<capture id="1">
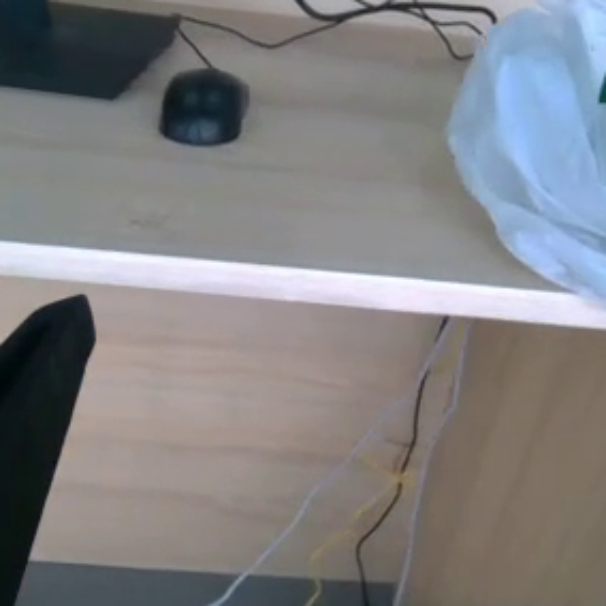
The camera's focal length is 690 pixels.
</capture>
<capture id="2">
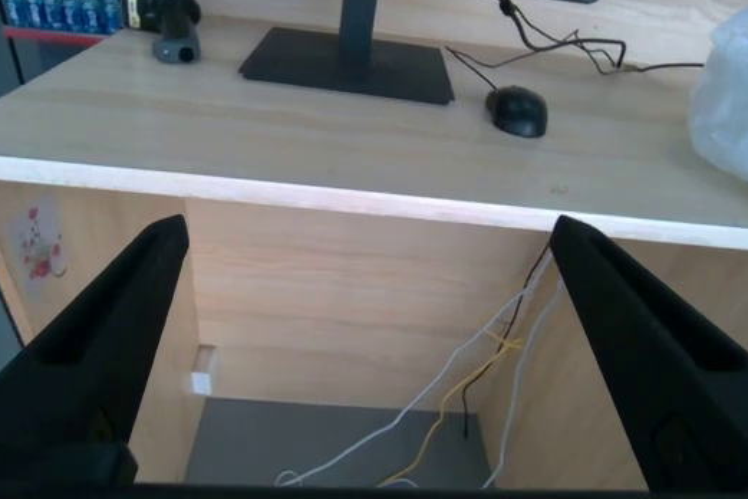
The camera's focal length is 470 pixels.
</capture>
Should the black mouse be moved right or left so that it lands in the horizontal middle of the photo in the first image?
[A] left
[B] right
[B]
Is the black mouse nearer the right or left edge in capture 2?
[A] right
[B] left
[A]
